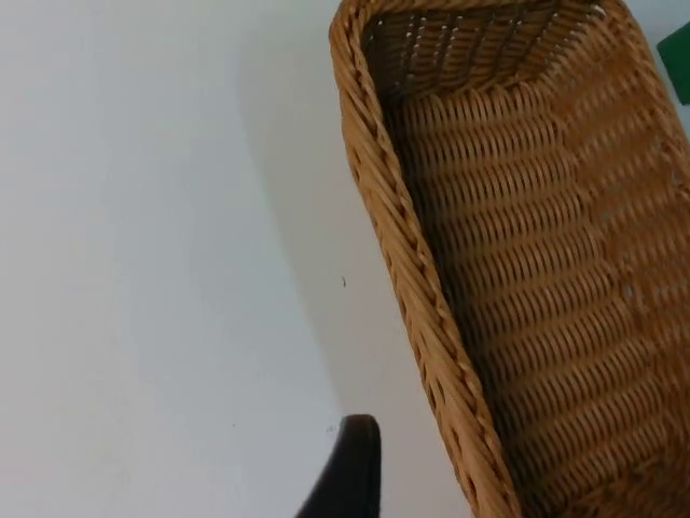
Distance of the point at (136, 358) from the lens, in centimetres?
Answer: 30.1 cm
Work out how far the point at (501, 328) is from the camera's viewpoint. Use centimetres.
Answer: 36.8 cm
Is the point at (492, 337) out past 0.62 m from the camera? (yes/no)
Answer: No
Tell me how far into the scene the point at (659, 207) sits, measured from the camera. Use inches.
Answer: 15.1 in
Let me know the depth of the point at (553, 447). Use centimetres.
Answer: 35.8 cm
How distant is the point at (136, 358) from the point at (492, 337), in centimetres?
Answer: 18.6 cm
